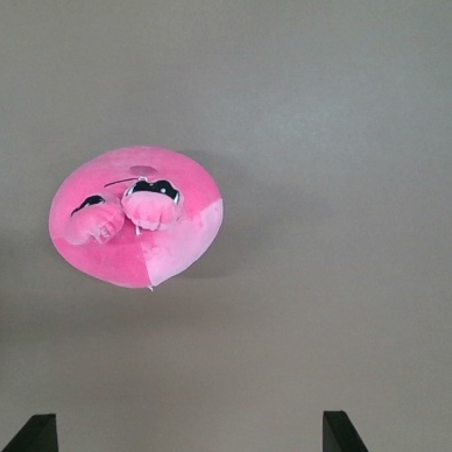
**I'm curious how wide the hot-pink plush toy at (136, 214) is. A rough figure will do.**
around 7 in

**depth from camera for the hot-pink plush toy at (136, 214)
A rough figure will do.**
around 15 in

